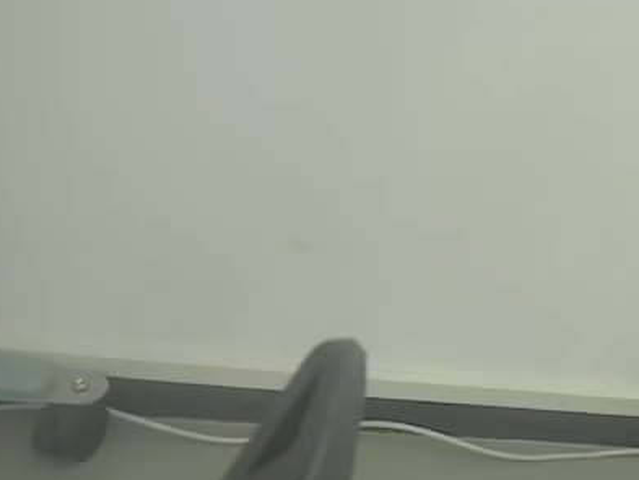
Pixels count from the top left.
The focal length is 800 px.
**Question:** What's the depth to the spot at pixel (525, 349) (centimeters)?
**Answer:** 76.8 centimeters

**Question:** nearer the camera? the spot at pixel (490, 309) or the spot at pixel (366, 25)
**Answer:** The spot at pixel (366, 25)

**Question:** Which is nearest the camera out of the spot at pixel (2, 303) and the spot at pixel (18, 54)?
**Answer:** The spot at pixel (18, 54)

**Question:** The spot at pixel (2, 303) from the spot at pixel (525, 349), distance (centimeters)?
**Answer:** 48.8 centimeters

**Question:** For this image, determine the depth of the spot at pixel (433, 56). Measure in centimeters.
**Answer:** 63.8 centimeters

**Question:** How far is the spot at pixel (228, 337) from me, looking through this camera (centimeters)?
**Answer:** 80.7 centimeters

